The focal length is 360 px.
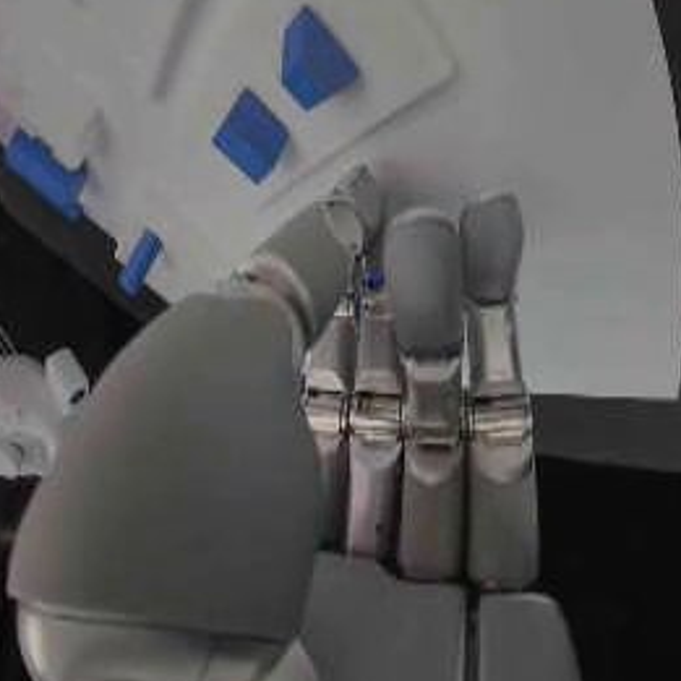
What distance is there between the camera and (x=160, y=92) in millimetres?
124

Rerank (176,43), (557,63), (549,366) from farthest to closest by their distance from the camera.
(549,366), (176,43), (557,63)

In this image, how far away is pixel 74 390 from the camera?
27.8cm

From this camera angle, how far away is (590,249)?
0.112 metres

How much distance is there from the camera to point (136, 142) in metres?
0.160

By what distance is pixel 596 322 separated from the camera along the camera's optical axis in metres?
0.135

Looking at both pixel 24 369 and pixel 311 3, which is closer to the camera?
pixel 311 3

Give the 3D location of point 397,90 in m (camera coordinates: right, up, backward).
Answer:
(0.018, 0.056, -0.091)

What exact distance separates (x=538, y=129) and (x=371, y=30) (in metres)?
0.053

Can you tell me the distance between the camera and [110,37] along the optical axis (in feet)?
0.333

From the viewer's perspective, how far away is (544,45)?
72 mm

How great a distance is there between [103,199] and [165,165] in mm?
119

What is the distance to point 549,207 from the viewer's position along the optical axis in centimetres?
10.8

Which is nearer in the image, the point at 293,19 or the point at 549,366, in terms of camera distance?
the point at 293,19

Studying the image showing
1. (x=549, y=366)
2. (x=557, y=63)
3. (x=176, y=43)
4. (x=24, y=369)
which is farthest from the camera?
(x=24, y=369)

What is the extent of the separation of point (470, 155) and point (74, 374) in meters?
0.356

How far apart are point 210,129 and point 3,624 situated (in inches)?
60.89

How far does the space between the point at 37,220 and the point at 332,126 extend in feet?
1.818

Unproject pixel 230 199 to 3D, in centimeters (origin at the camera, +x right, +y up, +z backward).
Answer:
(-5.3, 5.7, -16.5)

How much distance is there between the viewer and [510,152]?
0.100 meters

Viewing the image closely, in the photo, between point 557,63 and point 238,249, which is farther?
point 238,249

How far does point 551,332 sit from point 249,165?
14.3 cm

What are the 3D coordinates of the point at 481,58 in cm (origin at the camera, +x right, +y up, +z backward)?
(4.0, 6.0, -8.2)
